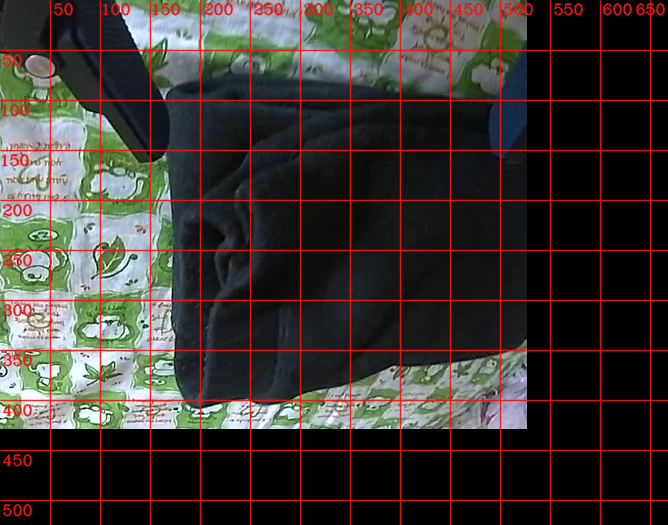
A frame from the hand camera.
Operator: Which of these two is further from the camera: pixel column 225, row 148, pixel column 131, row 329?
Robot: pixel column 131, row 329
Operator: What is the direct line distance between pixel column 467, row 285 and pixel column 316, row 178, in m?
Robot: 0.110
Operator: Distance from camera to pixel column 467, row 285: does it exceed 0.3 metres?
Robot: no
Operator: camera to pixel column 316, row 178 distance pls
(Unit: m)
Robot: 0.143
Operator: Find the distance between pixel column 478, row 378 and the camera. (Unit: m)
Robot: 0.392
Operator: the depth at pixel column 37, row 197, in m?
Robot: 0.184
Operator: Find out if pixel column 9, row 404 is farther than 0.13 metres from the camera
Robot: yes
